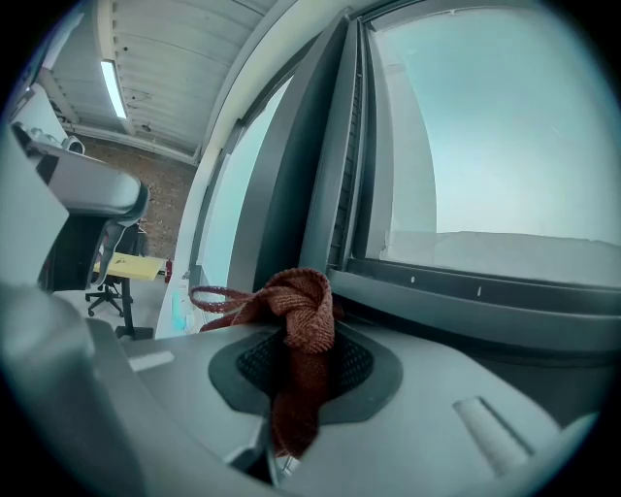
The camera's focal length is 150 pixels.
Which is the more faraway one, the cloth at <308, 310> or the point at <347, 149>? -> The point at <347, 149>
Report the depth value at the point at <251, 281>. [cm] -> About 10.8 cm
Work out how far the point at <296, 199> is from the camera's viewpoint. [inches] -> About 4.7 in
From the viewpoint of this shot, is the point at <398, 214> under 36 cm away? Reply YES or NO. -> YES
